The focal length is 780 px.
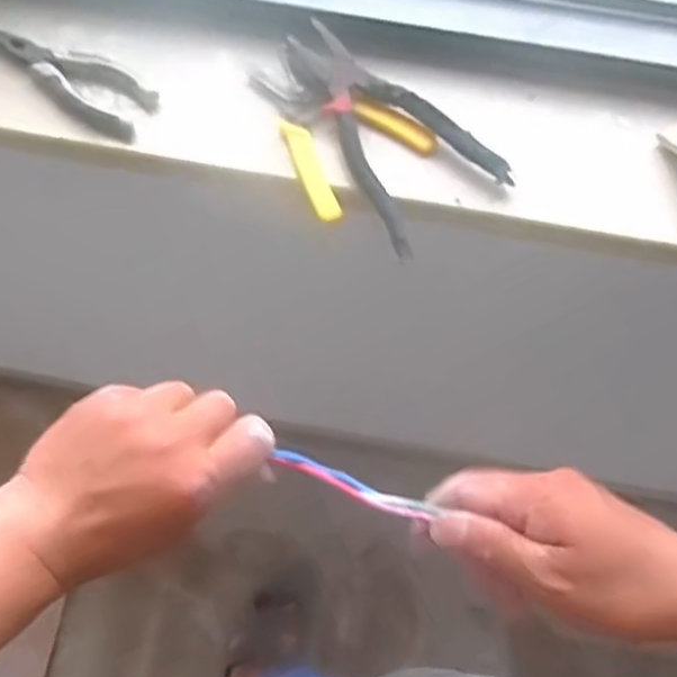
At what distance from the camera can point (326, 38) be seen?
0.624m

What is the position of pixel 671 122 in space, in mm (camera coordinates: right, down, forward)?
(251, -163, 632)

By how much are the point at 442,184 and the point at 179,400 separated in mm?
320

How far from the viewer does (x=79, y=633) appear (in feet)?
4.287

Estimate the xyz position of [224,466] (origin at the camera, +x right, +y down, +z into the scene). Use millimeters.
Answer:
(-57, 63, 373)

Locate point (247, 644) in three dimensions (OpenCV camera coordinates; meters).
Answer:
(-0.164, 0.537, 1.322)

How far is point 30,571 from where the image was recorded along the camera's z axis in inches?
13.68

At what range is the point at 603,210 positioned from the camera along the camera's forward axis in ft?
2.208

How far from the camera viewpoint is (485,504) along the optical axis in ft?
1.270

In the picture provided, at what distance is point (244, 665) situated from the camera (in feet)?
4.304

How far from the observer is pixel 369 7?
651 millimetres

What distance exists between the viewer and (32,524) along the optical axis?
35.4cm

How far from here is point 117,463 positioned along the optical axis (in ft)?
1.192
